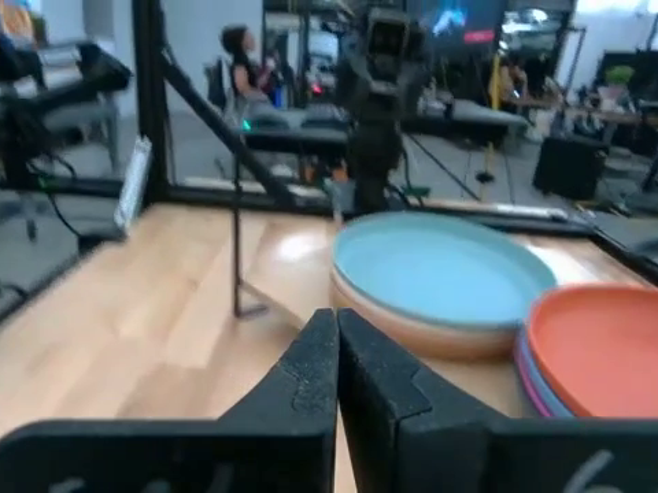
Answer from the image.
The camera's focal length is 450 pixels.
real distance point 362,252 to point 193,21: 4.763 meters
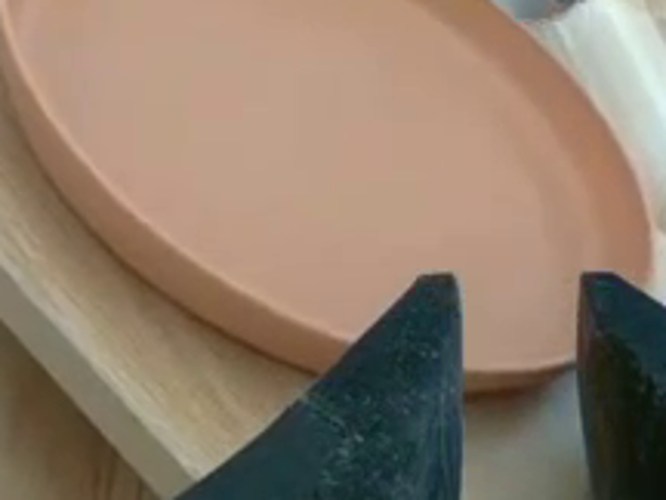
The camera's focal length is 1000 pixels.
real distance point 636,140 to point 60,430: 0.324 meters
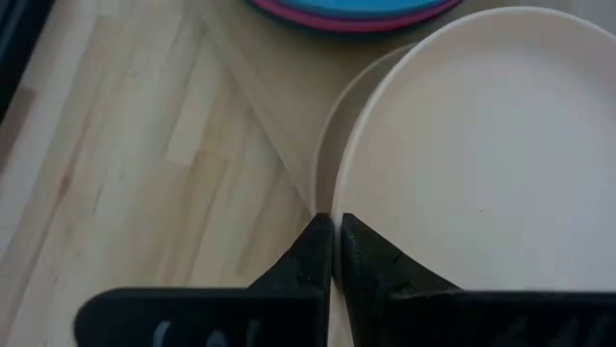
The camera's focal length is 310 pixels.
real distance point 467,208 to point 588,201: 0.071 meters
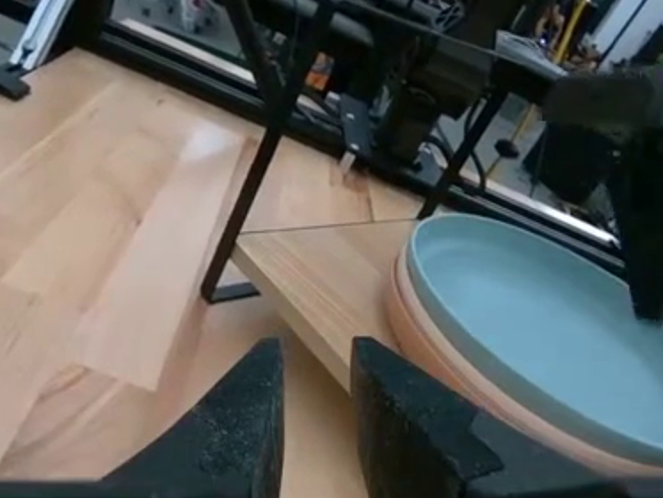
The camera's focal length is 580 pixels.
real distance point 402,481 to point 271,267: 0.233 meters
